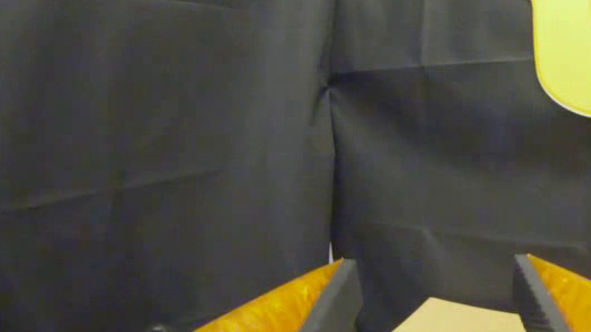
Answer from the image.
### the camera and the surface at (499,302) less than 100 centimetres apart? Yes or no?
yes

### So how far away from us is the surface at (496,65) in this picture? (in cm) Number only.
54.8

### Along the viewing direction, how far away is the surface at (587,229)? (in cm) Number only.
46.2

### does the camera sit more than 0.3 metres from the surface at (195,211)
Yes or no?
yes

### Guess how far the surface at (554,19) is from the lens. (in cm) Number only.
44.1

